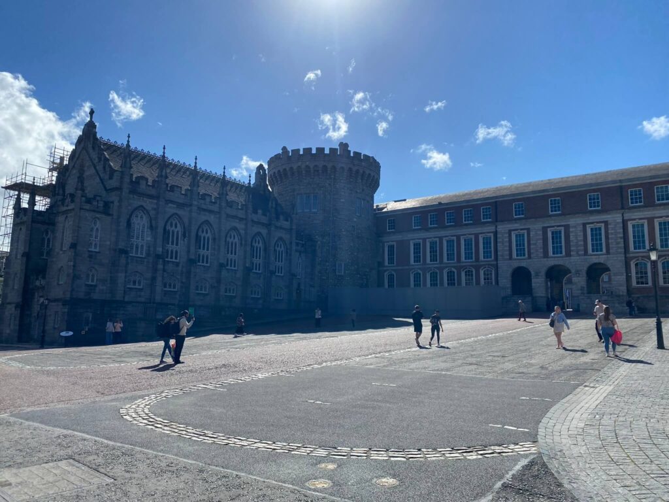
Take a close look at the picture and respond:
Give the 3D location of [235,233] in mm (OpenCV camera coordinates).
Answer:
(-9620, -1683, 51344)

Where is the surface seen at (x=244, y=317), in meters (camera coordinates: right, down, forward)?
(-8.27, 6.10, 48.62)

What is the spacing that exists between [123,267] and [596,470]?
3913 cm

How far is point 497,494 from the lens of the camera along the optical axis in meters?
5.75

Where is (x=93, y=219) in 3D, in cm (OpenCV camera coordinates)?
(-1813, -234, 3978)

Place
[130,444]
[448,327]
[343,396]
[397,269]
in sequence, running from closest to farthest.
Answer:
[130,444] → [343,396] → [448,327] → [397,269]

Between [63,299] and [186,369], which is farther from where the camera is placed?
[63,299]

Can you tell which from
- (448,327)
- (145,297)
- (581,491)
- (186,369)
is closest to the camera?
(581,491)

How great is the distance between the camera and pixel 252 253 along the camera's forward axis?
5288 cm

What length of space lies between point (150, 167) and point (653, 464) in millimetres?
47871

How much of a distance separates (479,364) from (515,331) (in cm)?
1402

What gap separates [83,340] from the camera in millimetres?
36438

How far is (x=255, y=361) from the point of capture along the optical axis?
19250mm

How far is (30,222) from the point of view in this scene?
41.5 meters

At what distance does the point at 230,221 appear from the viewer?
166 ft

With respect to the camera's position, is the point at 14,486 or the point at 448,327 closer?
the point at 14,486

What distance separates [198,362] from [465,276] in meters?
44.3

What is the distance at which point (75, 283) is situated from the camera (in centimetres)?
3738

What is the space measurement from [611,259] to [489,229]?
41.1 feet

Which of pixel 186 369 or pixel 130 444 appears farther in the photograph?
pixel 186 369

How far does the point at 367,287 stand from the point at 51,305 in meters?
34.7

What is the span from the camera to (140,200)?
4306 cm

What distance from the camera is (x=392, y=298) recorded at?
172 feet
